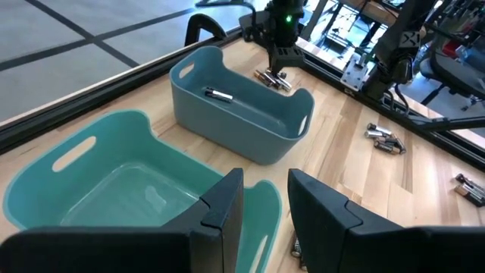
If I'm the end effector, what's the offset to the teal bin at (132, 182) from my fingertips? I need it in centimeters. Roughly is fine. Left 15 cm / down 9 cm / forward 16 cm.
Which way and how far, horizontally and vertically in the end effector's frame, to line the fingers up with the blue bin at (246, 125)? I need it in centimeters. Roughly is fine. Left 1 cm / down 4 cm.
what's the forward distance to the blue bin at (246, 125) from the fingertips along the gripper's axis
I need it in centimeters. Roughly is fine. 20 cm.
